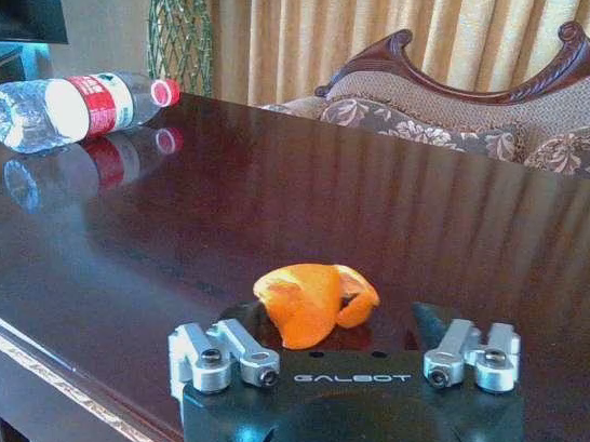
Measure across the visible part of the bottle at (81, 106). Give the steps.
Actual size: about 5.9 cm
Opposite edges: (79, 76), (85, 137)
Apparent size = sqrt((85 - 79)^2 + (137 - 76)^2) = 61 px
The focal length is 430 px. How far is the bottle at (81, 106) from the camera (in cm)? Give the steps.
Distance from the camera = focal length * actual size / apparent size = 430 * 5.9 / 61 = 41.6 cm
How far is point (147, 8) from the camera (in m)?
2.607
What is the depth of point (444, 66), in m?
2.077
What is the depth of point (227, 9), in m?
2.470
